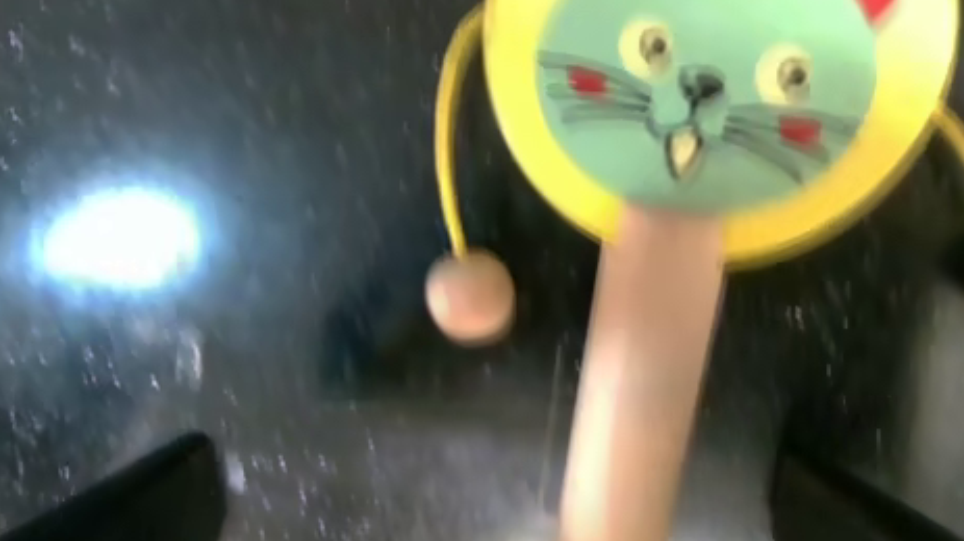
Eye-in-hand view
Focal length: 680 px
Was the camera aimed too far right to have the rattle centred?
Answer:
no
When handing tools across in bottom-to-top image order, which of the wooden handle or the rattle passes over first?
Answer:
the wooden handle
